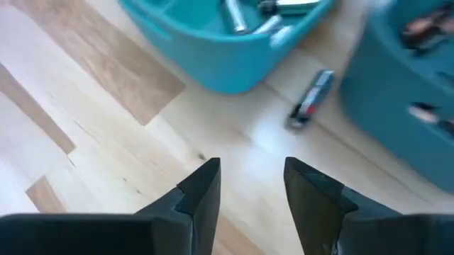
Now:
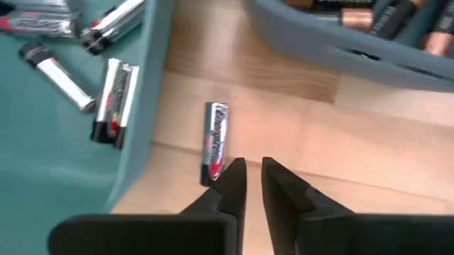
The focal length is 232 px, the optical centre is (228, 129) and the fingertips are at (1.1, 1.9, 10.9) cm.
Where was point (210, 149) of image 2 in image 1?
[311, 95]
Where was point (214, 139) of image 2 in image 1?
[317, 92]
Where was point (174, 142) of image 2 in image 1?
[279, 88]
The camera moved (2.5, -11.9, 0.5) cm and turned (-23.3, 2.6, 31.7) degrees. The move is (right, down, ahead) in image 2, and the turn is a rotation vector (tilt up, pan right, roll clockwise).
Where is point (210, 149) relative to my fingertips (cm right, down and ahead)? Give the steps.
Same point in image 1: (311, 95)
Lens distortion: small
Without the rotation = (311, 95) rotated by (23.3, -2.6, -31.7) degrees = (250, -54)
Parallax in y = -54 - 149 = -203 px
Pixels from centre = -54 - 129 = -183 px
Depth = (focal length * move down - pixels from centre * move ahead) / parallax = (232 * (-11.9) - (-183) * 0.5) / (-203) = (-2760.8 - (-91.5)) / (-203) = -2669.3 / (-203) = 13.1 cm
Right of the camera = (x - centre x) * depth / focal length = (210 - 228) * 13.1 / 232 = -1.0 cm
Down from the camera = (y - centre y) * depth / focal length = (149 - 129) * 13.1 / 232 = 1.1 cm
From the fingertips = (right, down, depth) - fingertips = (-1.0, 1.1, 13.1) - (1.1, 1.9, 10.9) = (-2.1, -0.8, 2.2) cm
Is that point where the fingertips would close? no
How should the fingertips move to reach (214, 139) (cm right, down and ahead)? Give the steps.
Same point in image 1: (317, 92)
Lens distortion: small
Without the rotation = (317, 92) rotated by (23.3, -2.6, -31.7) degrees = (255, -62)
Parallax in y = -62 - 139 = -201 px
Pixels from centre = -62 - 129 = -191 px
Depth = (focal length * move down - pixels from centre * move ahead) / parallax = (232 * (-11.9) - (-191) * 0.5) / (-201) = (-2760.8 - (-95.5)) / (-201) = -2665.3 / (-201) = 13.3 cm
Right of the camera = (x - centre x) * depth / focal length = (214 - 228) * 13.3 / 232 = -0.8 cm
Down from the camera = (y - centre y) * depth / focal length = (139 - 129) * 13.3 / 232 = 0.6 cm
From the fingertips = (right, down, depth) - fingertips = (-0.8, 0.6, 13.3) - (1.1, 1.9, 10.9) = (-1.9, -1.3, 2.4) cm
Is that point where the fingertips would close? no
